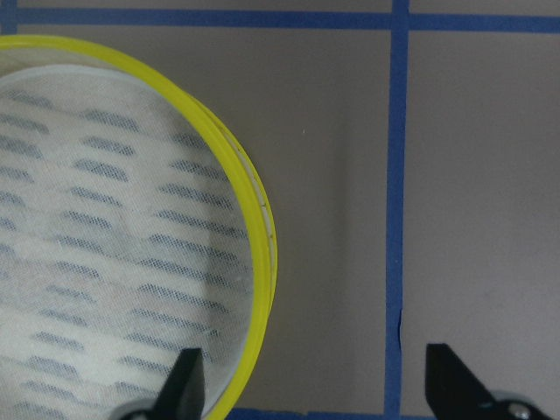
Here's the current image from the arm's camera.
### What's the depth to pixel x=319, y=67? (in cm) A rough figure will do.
24 centimeters.

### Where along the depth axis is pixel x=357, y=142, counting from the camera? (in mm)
242 millimeters.

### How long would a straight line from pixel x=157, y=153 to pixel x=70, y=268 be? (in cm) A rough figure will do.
8 centimeters.

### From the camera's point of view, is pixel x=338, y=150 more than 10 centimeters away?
Yes.

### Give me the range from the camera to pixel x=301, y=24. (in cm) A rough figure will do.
24 centimeters.

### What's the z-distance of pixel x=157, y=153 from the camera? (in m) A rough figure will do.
0.22 meters.

